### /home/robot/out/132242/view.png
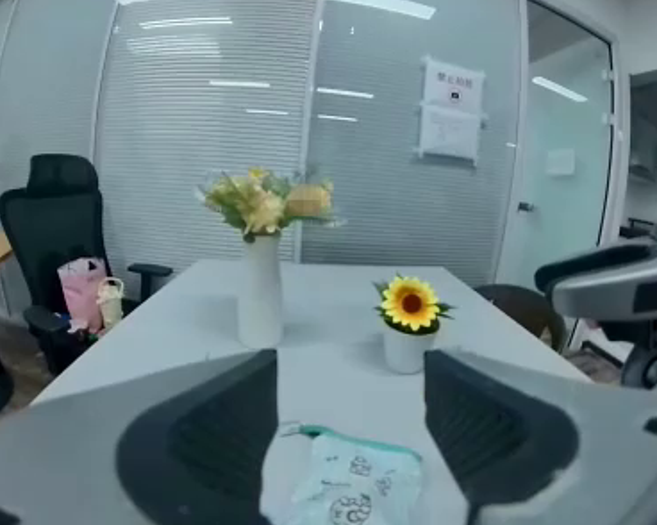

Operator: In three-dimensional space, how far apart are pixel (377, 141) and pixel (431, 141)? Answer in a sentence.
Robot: Taking depth into account, pixel (377, 141) and pixel (431, 141) are 10.5 in apart.
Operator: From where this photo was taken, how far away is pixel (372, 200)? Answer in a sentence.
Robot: Relative to the camera, pixel (372, 200) sits at a depth of 47.8 in.
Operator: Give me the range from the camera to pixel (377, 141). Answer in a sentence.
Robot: The distance from the camera to pixel (377, 141) is 44.3 in.
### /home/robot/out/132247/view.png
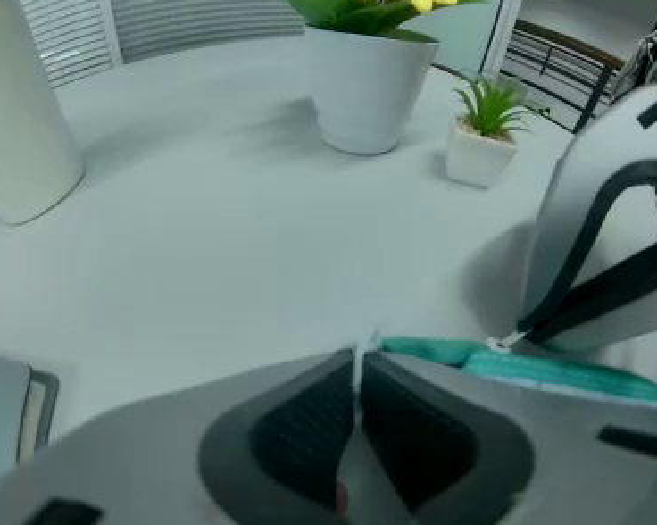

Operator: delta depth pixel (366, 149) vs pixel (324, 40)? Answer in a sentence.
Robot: The distance from the camera to pixel (366, 149) exceeds that to pixel (324, 40) by 2.7 in.
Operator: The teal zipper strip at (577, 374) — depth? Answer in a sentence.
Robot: The distance between the lens and the teal zipper strip at (577, 374) is 4.1 in.
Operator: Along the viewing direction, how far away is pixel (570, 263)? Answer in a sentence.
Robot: The z-distance from the camera to pixel (570, 263) is 3.2 in.
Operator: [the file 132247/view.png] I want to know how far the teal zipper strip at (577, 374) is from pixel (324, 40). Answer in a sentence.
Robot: In the real scene, the teal zipper strip at (577, 374) and pixel (324, 40) are separated by 9.8 in, point to point.
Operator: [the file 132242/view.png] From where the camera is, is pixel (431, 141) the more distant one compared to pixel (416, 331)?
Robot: Yes.
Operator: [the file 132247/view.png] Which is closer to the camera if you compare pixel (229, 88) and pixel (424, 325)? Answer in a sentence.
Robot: In the depth comparison of pixel (229, 88) and pixel (424, 325), the closer one is pixel (424, 325).
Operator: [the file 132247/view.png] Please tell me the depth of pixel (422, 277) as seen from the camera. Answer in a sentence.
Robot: The distance from the camera to pixel (422, 277) is 5.7 in.
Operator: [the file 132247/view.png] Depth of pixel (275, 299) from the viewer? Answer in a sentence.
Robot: In camera coordinates, pixel (275, 299) has a depth of 5.4 in.
